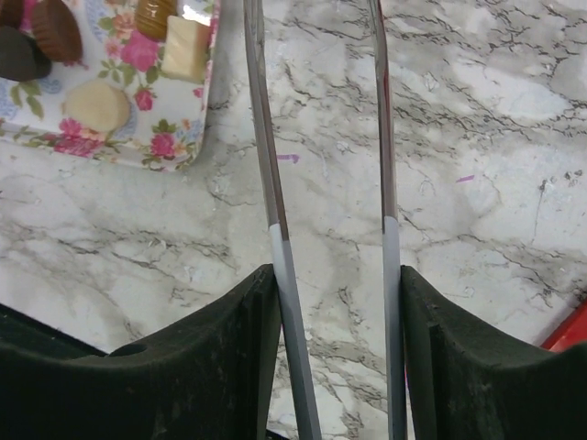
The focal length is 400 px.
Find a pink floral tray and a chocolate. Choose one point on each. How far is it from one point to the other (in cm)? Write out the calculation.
Pink floral tray: at (12, 110), depth: about 26.5 cm
Chocolate: at (15, 59), depth: about 23.9 cm
Gap in the image plane: about 3.4 cm
Depth gap = 26.5 - 23.9 = 2.6 cm
Distance = sqrt(gap in the image plane^2 + depth gap^2) = sqrt(3.4^2 + 2.6^2) = 4.3 cm
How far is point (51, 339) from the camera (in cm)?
29.8
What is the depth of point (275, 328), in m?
0.132
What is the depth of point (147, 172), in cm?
27.1
